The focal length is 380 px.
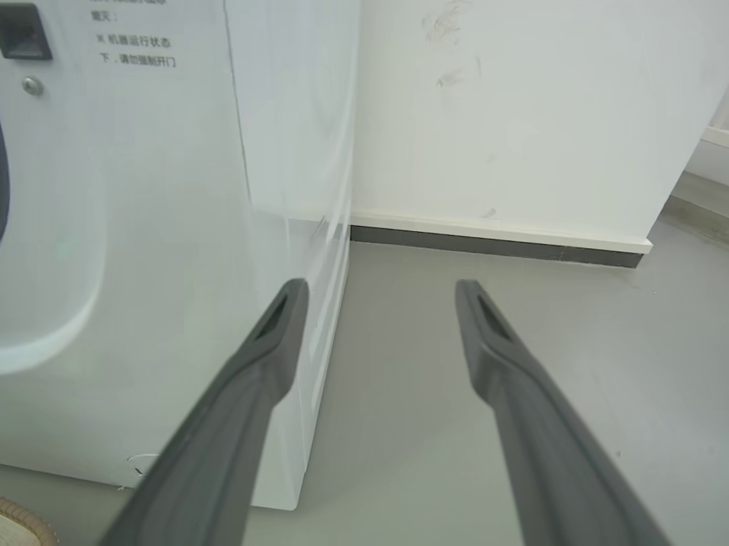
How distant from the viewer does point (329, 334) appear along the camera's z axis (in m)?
0.579

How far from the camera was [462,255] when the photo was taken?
0.895 metres

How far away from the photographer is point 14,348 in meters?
0.299

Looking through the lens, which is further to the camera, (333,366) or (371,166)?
(371,166)

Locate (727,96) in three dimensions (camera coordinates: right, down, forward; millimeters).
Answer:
(1106, -538, 1048)

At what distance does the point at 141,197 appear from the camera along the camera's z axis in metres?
0.182

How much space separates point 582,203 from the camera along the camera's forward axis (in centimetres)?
79.0

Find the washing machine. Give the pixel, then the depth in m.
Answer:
[120,227], 0.194 m

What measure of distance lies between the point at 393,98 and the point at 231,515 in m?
0.765

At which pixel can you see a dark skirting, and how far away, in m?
(500, 246), 0.877 m

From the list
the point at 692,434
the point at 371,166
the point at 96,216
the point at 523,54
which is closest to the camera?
the point at 96,216

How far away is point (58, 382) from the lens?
29.6 centimetres

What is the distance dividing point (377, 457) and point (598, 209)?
69.1 centimetres

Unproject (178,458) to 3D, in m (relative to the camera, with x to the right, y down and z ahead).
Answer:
(-0.031, 0.031, 0.062)

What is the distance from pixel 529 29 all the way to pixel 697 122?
0.381m

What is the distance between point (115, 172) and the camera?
0.572 feet

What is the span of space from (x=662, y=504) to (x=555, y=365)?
0.784 ft

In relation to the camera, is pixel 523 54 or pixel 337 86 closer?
pixel 337 86

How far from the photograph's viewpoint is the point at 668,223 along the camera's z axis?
106.4 centimetres
